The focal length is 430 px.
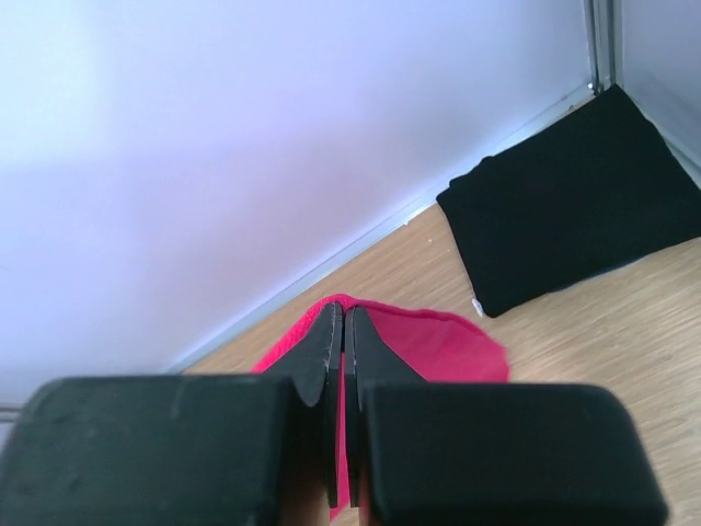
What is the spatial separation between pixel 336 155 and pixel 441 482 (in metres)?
0.585

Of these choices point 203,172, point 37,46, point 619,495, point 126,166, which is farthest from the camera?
point 203,172

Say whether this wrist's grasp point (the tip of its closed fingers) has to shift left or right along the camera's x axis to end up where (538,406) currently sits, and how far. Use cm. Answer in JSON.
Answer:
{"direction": "right", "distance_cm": 1.8}

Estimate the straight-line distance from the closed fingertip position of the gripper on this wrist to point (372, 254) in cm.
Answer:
58.1

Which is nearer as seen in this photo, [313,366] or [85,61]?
[313,366]

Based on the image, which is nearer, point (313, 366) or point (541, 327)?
point (313, 366)

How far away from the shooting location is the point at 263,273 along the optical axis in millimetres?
750

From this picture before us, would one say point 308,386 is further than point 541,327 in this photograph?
No

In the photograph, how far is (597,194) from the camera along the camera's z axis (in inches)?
20.17

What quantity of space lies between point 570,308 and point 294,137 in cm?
41.3

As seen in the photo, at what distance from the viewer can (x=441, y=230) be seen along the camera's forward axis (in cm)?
67.6

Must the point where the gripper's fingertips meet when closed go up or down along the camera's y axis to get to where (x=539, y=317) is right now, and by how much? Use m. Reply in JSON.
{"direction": "down", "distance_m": 0.053}

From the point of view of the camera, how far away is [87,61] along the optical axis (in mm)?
403

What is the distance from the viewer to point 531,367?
0.542 meters

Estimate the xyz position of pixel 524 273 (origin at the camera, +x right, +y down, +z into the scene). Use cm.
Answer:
(21.9, 1.4, 54.6)

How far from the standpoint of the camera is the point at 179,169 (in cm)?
52.9

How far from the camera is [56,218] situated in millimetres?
527

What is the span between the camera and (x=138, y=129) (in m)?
0.471

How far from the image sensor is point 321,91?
50.7 cm

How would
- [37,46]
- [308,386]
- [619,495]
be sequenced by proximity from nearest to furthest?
[619,495] → [308,386] → [37,46]

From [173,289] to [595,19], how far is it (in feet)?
2.365

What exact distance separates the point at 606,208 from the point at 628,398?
0.218 m

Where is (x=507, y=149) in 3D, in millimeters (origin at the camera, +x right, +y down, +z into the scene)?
(222, -161, 610)

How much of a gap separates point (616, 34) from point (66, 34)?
2.067 feet

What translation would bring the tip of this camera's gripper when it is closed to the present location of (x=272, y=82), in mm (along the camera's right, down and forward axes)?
(-87, -219, 328)

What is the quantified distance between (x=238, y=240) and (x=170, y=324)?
248mm

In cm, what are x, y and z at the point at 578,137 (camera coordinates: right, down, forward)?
(29.2, -16.1, 54.7)
